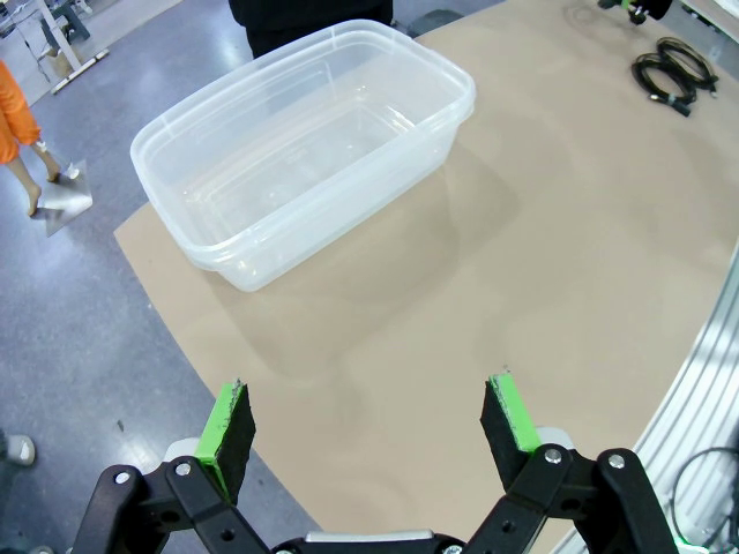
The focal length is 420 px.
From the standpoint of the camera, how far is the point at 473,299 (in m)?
0.413

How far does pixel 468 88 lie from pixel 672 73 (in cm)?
57.0

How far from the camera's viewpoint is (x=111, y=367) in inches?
52.09

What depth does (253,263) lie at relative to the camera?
1.201 ft

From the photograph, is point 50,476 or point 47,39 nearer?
point 50,476

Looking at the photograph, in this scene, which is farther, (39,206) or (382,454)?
(39,206)

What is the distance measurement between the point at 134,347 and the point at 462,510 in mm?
1393

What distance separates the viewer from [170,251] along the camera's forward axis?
1.480 feet

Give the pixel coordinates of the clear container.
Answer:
(208,248)

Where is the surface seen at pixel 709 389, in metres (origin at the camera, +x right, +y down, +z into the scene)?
(0.544, 0.167, 0.492)

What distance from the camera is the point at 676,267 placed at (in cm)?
42.2

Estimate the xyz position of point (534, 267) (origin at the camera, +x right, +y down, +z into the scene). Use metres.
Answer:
(0.178, -0.019, 0.427)

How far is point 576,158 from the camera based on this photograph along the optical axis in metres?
0.493

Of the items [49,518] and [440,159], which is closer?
[440,159]

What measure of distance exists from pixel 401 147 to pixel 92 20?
4.023 meters

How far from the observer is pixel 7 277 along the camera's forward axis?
4.938 feet

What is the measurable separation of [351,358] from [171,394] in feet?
3.767

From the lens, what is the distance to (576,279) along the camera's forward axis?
42.0 cm
